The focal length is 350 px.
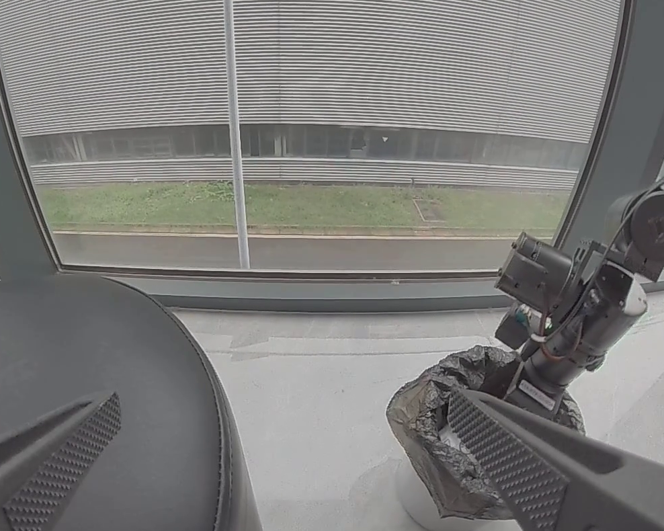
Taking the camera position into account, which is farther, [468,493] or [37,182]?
[37,182]

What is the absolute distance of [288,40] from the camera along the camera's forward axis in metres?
0.560

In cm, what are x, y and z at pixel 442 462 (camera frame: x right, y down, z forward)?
(12.7, 22.0, 36.7)

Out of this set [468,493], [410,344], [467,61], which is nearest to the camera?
[468,493]

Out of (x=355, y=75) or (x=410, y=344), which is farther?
(x=410, y=344)

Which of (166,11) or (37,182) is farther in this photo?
(37,182)

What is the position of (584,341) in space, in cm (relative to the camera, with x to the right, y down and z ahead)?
(25.4, 8.0, 31.5)

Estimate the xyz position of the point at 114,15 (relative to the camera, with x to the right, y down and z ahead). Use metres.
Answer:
(-0.398, -0.465, 0.473)

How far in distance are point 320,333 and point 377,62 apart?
1.927 feet

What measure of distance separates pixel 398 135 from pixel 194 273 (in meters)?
0.593

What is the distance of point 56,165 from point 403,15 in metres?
0.820

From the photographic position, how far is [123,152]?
647 mm

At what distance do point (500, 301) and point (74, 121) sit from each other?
1116 millimetres

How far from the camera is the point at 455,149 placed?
0.735 m

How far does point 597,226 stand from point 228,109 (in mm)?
896

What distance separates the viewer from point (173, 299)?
0.793 meters

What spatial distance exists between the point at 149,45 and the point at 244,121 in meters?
0.245

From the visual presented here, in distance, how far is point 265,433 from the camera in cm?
60.2

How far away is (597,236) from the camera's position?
2.484ft

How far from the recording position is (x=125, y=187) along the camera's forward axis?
70.0cm

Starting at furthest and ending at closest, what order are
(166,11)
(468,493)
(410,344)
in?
(410,344) > (166,11) > (468,493)

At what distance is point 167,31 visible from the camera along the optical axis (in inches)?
20.23

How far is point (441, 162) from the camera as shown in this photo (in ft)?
2.457
